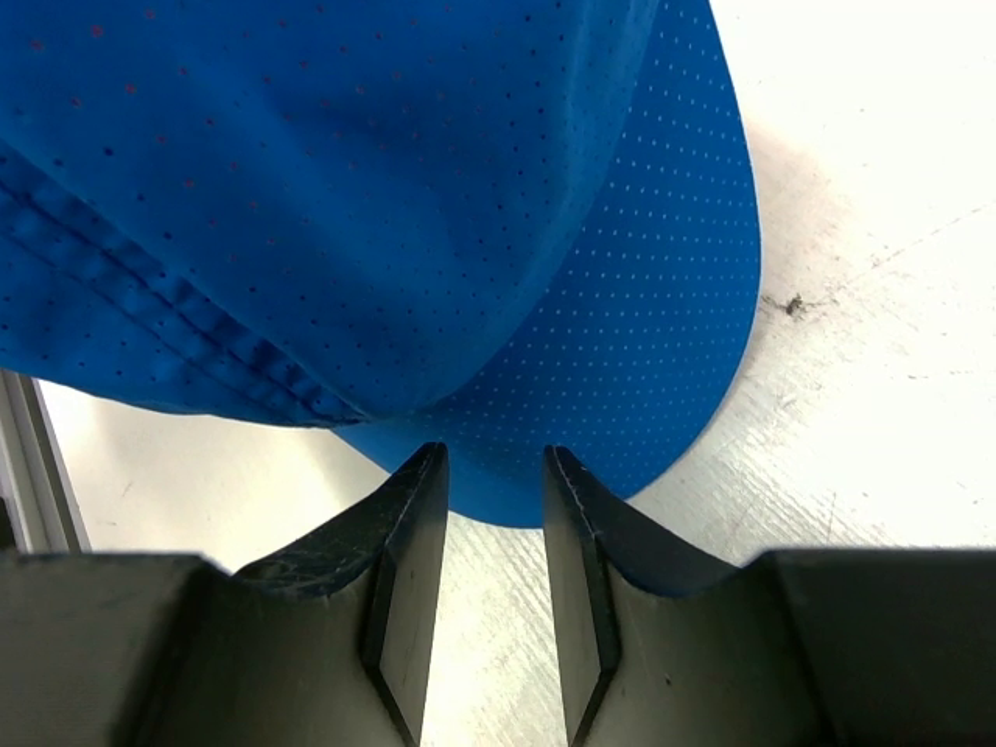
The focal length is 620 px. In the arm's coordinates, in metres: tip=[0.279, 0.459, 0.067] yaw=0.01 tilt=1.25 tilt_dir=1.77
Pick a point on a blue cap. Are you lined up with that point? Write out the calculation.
Blue cap: at (396, 224)
Where the gripper would land if lowered vertically: (482, 448)
Offset right in the picture: about 0.020 m (as if seen from straight overhead; perspective puts the point's pixel left of the landing spot)
Offset up in the picture: about 0.021 m
Picture right, in the arm's axes = (cos(yaw), sin(yaw)) = (cos(0.01), sin(0.01)) = (1.000, 0.010)
Picture up, in the arm's axes = (-sin(yaw), cos(yaw)) = (-0.010, 1.000)
Move = offset right * picture right + offset up * picture up = 0.020 * (1.000, 0.010) + 0.021 * (-0.010, 1.000) = (0.020, 0.021) m
Target = tip + move = (0.279, 0.459) + (0.020, 0.021) = (0.299, 0.480) m
Length of the move = sqrt(0.020^2 + 0.021^2) = 0.029 m
Lined up (within 0.02 m)? 0.029 >= 0.02, so no
